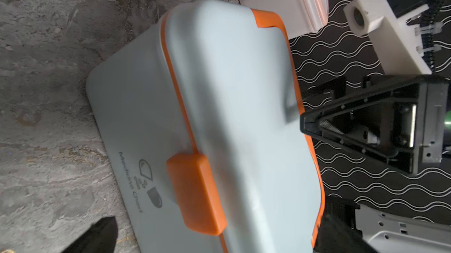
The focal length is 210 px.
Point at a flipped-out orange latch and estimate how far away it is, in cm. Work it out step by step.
Location: (190, 171)
Opposite edges: (183, 153), (210, 234)
Apparent size = √((210 − 183)² + (234 − 153)²) = 85 px
Physical size ≈ 5.3 cm
Depth = focal length × physical size / apparent size = 210 × 5.3 / 85 = 13.1 cm
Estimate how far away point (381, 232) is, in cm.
35.7
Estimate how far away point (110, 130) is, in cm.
19.4
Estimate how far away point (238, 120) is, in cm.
13.4
